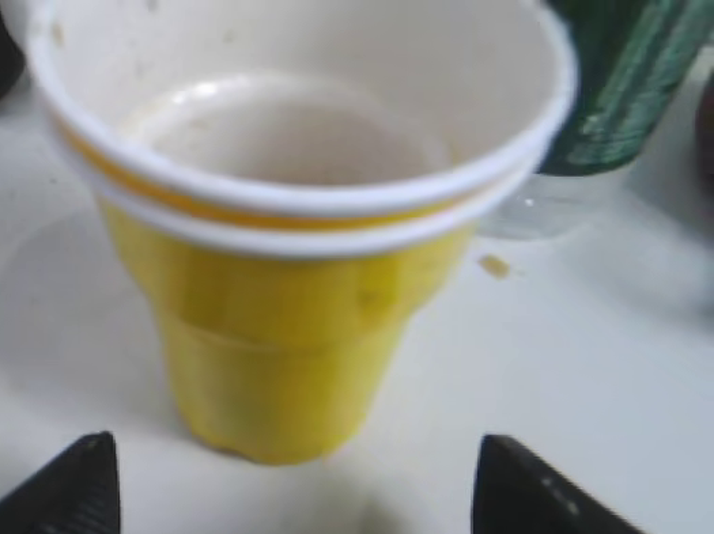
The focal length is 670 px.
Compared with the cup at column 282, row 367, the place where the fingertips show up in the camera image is lower.
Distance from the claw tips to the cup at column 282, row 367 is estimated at 0.029 m.
